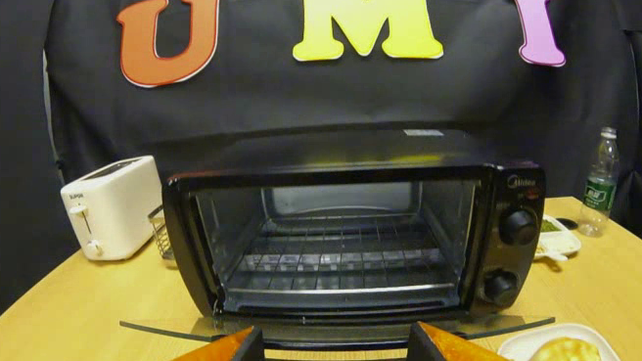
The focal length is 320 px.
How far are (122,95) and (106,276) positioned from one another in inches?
18.35

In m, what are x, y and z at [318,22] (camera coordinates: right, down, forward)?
(-0.011, -0.371, 0.567)

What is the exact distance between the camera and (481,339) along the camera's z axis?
0.228 meters

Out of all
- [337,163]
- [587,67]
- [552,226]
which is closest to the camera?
[337,163]

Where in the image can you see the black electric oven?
(355, 240)

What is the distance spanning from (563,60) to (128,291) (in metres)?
1.032

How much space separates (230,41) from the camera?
57.7 cm

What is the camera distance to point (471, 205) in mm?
221

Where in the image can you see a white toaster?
(111, 206)

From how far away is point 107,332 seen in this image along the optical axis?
0.845ft

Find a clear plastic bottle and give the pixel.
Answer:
(600, 182)

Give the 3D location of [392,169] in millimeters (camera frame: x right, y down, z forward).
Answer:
(50, -9, 212)

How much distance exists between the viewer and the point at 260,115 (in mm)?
610

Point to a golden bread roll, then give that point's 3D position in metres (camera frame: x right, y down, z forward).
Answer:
(565, 357), at (0.195, 0.156, 0.151)

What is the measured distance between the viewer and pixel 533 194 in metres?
0.197

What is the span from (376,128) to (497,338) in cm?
48.9

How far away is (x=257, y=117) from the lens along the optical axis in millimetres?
611

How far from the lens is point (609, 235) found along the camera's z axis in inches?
14.08

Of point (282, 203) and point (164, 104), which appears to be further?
point (164, 104)

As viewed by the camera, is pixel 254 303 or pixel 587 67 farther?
pixel 587 67

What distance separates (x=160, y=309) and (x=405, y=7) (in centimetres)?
74.4
